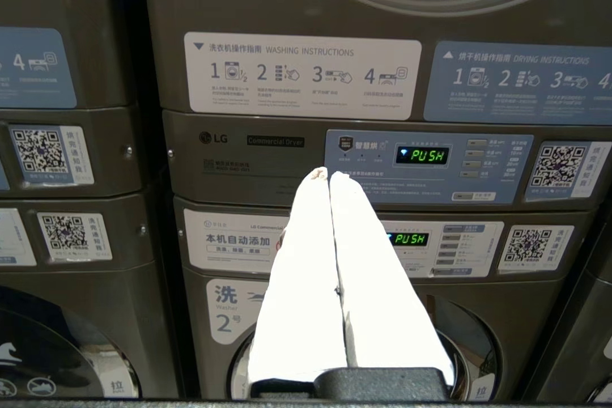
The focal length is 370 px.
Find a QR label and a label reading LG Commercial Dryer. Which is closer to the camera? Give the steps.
QR label: pixel (73, 230), depth ≈ 57.3 cm
Label reading LG Commercial Dryer: pixel (283, 75), depth ≈ 45.9 cm
Compare the depths: 45.9 < 57.3
Closer to the camera: label reading LG Commercial Dryer
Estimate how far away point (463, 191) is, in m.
0.530
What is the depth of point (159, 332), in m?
0.702
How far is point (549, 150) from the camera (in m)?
0.512
